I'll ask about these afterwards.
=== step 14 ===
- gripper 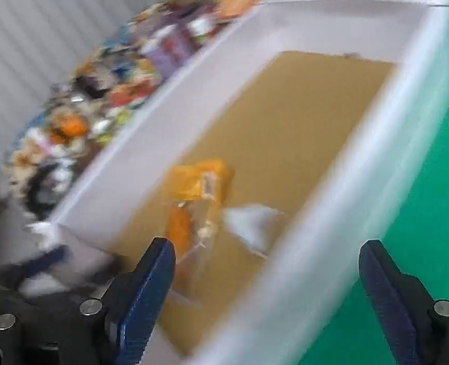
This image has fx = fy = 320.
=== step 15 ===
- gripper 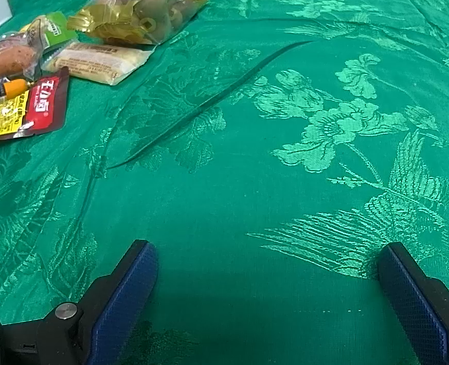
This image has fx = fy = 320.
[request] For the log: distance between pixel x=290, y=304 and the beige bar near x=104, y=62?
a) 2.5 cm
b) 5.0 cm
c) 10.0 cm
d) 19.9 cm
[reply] d
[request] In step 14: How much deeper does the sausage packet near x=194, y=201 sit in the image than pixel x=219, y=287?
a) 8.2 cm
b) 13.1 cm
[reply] a
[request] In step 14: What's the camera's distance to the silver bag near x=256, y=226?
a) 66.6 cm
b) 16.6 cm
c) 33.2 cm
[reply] c
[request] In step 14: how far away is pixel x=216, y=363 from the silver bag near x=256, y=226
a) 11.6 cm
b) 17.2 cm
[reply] b
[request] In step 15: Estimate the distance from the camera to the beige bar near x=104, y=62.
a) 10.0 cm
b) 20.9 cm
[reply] b
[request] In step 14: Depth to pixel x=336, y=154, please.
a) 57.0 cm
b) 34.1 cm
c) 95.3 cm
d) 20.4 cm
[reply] b
